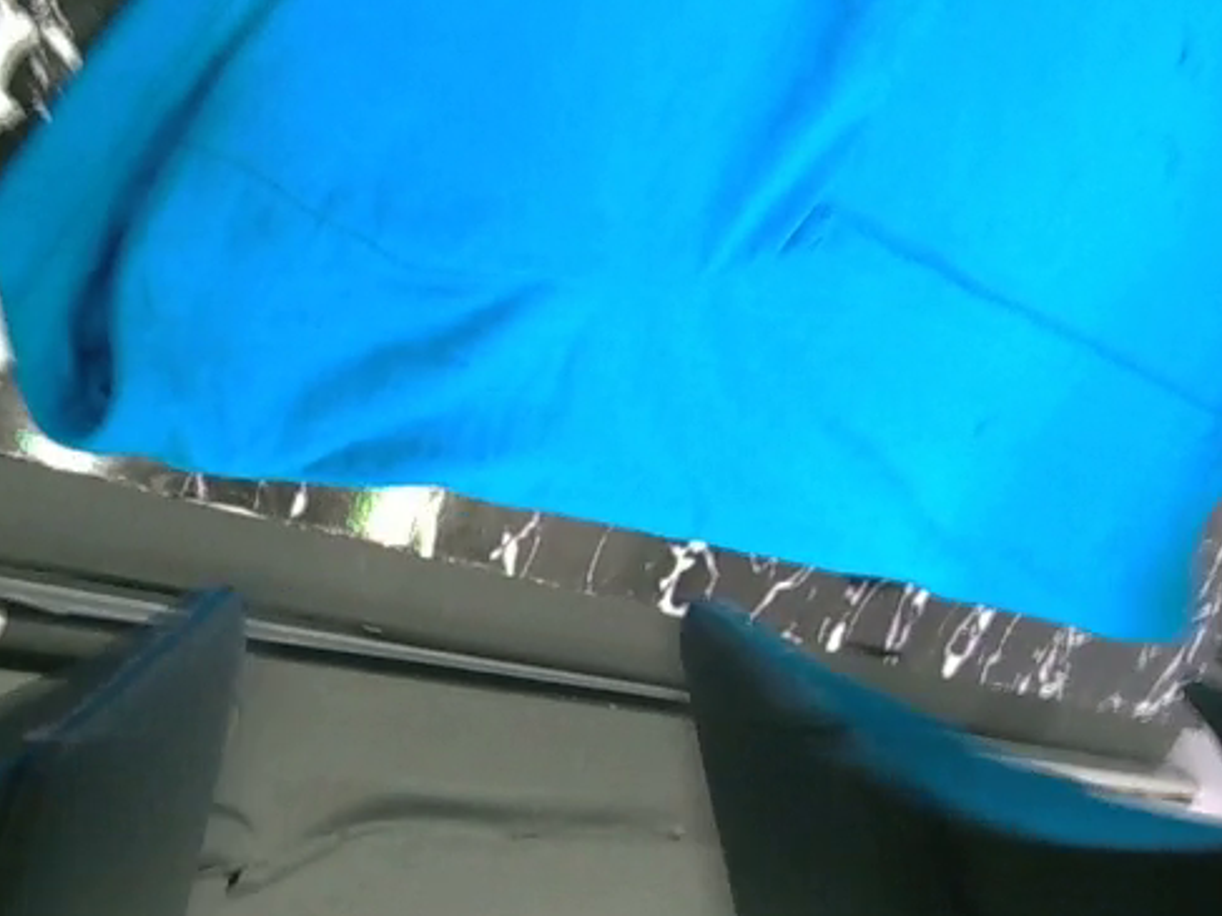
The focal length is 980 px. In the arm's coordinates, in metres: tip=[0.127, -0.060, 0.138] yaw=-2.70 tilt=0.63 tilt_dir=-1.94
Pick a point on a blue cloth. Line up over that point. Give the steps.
Blue cloth: at (811, 214)
Spot straight below the gripper: (244, 375)
Offset right in the picture ≈ 0.194 m
Offset up in the picture ≈ 0.024 m
Picture right, in the arm's axes = (cos(yaw), sin(yaw)) = (cos(-2.70), sin(-2.70)) = (-0.904, -0.427)
Picture up, in the arm's axes = (-sin(yaw), cos(yaw)) = (0.427, -0.904)
Move = offset right × picture right + offset up × picture up = 0.194 × (-0.904, -0.427) + 0.024 × (0.427, -0.904) = (-0.165, -0.105) m
Target = tip + move = (0.127, -0.060) + (-0.165, -0.105) = (-0.038, -0.165) m
Length of the move = √((-0.165)² + (-0.105)²) = 0.196 m
Lined up before moving (within 0.02 m)? 0.196 ≥ 0.02, so no
